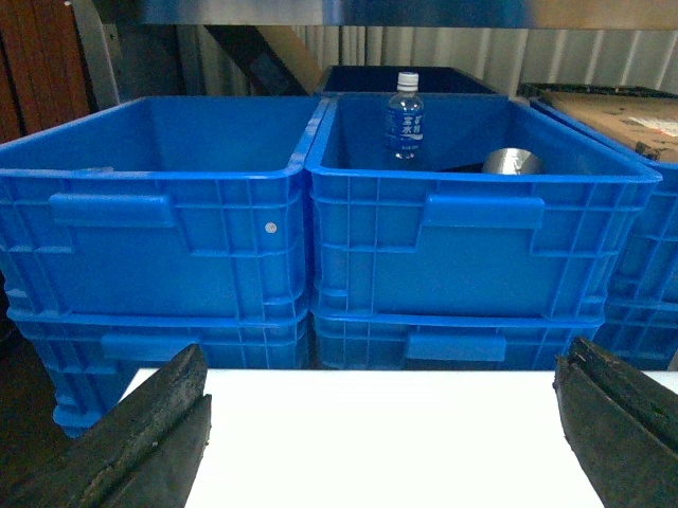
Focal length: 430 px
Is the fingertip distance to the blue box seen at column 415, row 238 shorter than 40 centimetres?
yes
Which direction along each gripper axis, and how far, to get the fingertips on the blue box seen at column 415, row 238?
right by 5.7 centimetres; down by 11.2 centimetres; forward by 28.0 centimetres
